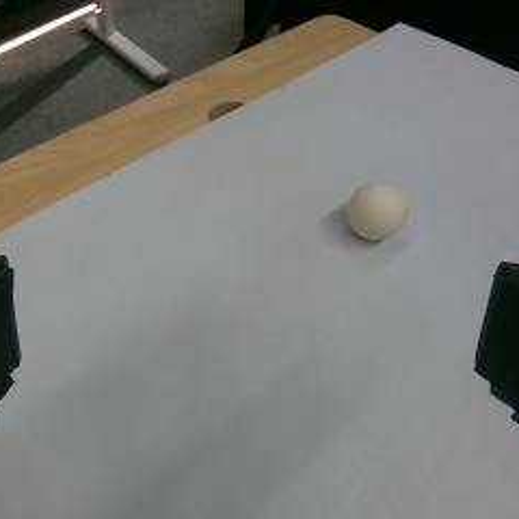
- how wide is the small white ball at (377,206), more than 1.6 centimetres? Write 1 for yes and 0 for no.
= 1
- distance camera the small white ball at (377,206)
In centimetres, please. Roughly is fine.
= 31
